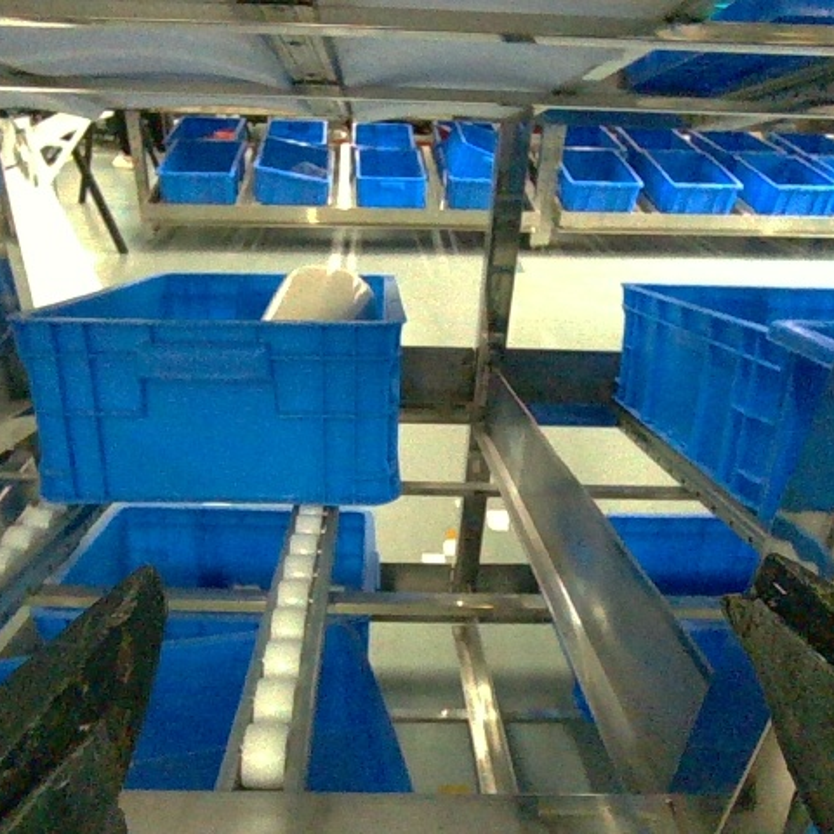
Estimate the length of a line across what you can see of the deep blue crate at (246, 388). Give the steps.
Real size ≈ 30.1 cm
Opposite edges: (29, 387), (400, 389)
Apparent size = √((400 - 29)² + (389 - 387)²) = 371 px
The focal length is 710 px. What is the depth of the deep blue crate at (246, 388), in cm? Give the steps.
Distance = focal length × real size / apparent size = 710 × 30.1 / 371 = 57.6 cm
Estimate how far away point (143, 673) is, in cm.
9.2
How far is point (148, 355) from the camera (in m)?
0.562
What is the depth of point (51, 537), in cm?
58.6
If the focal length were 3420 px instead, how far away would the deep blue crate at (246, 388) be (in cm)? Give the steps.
Distance = focal length × real size / apparent size = 3420 × 30.1 / 371 = 277.5 cm
